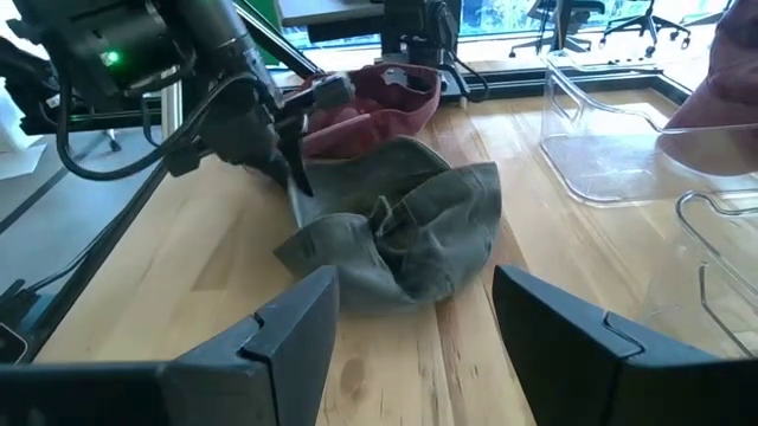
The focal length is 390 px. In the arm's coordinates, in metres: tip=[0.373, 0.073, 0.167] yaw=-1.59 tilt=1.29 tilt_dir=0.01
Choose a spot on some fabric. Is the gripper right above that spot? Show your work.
Fabric: pixel (398, 220)
Spot straight below the gripper: below the image
Error right in the image ≈ -0.012 m
Error up in the image ≈ 0.195 m
Image right, in the arm's axes = (cos(yaw), sin(yaw)) = (cos(-1.59), sin(-1.59)) = (-0.019, -1.000)
Image up, in the arm's axes = (-sin(yaw), cos(yaw)) = (1.000, -0.019)
Move = error right * image right + error up * image up = -0.012 * (-0.019, -1.000) + 0.195 * (1.000, -0.019) = (0.195, 0.008) m
New position = tip + move = (0.373, 0.073) + (0.195, 0.008) = (0.568, 0.081) m
Distance to move = sqrt(0.195^2 + 0.008^2) = 0.195 m
Lined up (within 0.02 m)? 0.195 >= 0.02, so no
